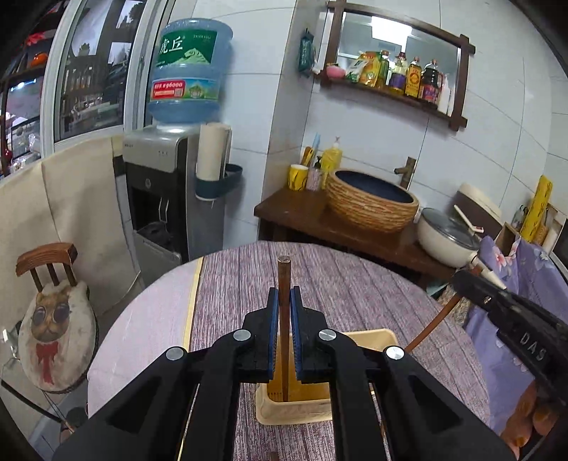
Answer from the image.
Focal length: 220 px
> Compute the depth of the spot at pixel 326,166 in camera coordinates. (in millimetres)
970 millimetres
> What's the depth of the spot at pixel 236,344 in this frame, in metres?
0.072 metres
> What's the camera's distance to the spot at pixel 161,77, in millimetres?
450 millimetres
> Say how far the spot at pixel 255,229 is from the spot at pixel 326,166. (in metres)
0.442 metres
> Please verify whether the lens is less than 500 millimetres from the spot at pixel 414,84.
nope
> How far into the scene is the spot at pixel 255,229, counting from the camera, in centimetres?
89.9 centimetres
